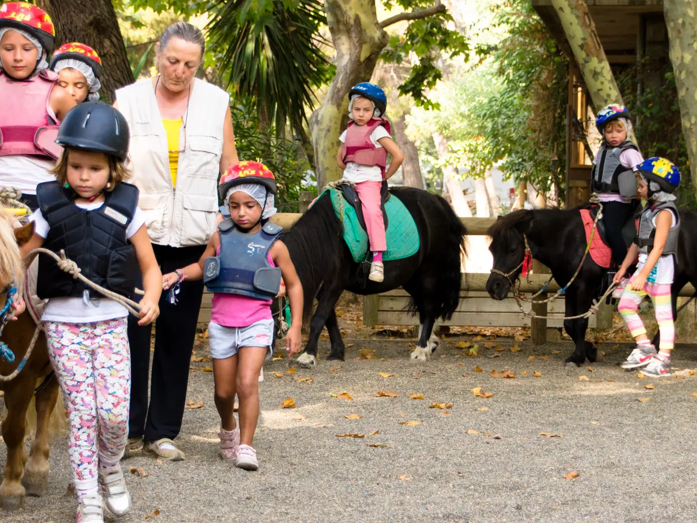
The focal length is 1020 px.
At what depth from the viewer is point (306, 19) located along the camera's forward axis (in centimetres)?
1366

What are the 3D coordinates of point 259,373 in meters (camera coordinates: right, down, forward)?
(-0.43, 0.54, 4.94)

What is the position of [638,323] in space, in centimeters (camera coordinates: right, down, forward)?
(231, 50, 825)

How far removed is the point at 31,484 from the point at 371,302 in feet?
19.1

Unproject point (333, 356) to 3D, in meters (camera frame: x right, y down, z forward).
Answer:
(-0.13, 0.81, 8.73)

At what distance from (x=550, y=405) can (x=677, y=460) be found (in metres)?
1.54

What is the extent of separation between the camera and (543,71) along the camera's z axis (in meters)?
17.6

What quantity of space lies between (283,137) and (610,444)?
8695 mm

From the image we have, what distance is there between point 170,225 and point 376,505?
1577 millimetres

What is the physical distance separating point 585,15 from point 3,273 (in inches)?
321

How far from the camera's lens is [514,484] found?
480 centimetres

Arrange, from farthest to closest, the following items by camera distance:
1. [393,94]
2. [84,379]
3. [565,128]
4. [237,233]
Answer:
1. [393,94]
2. [565,128]
3. [237,233]
4. [84,379]

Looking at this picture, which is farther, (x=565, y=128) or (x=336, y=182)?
(x=565, y=128)

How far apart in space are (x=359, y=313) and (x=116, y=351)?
8782 mm

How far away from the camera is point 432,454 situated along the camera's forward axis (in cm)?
539

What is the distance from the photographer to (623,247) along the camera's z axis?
336 inches

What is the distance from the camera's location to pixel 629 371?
26.9 feet

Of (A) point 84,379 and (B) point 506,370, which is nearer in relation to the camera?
(A) point 84,379

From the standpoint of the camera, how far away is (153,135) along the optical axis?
470cm

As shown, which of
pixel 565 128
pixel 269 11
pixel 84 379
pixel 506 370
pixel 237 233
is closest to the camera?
pixel 84 379

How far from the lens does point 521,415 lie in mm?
6468

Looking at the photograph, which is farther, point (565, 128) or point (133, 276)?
point (565, 128)

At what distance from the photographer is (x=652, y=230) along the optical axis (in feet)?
26.3
